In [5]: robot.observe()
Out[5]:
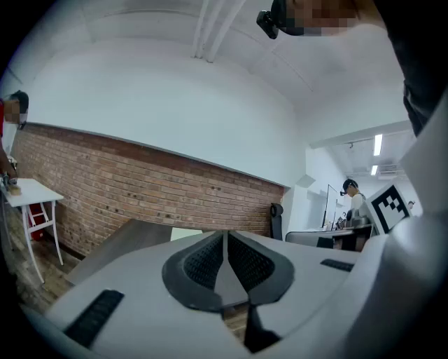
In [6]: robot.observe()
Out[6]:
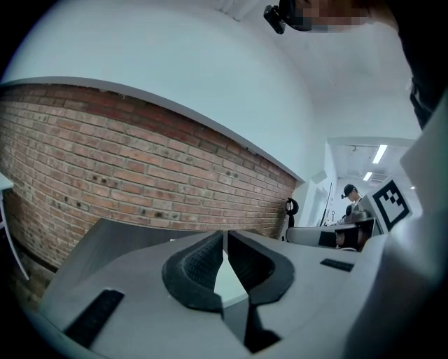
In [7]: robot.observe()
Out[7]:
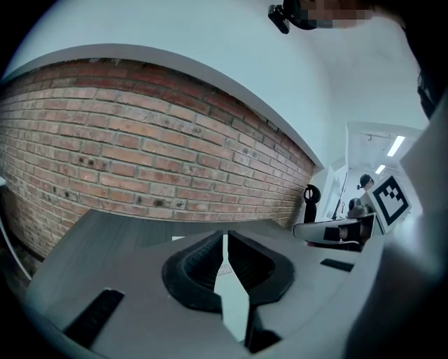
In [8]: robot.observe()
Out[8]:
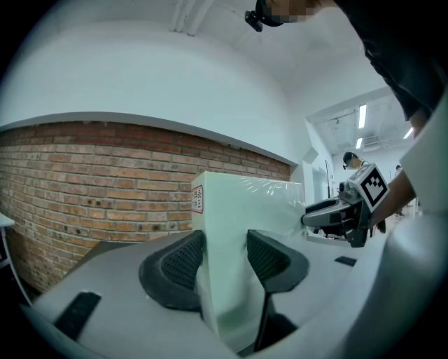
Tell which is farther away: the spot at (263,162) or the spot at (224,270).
the spot at (263,162)
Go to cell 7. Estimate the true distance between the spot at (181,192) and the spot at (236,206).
about 347 mm
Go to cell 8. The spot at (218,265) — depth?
about 100 mm
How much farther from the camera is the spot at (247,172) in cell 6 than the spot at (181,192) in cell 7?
371 mm
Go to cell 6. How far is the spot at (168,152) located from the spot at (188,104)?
about 273 mm
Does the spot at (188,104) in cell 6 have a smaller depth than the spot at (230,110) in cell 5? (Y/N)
Y
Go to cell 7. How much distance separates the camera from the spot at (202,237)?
about 84 mm
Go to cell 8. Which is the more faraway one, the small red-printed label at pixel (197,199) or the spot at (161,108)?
the spot at (161,108)
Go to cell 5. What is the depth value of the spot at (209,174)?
about 1087 mm
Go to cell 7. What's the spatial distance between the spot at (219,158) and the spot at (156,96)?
about 405 mm
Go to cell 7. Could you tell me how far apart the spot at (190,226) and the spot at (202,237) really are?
about 467 mm
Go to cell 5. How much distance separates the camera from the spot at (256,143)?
about 1181 mm
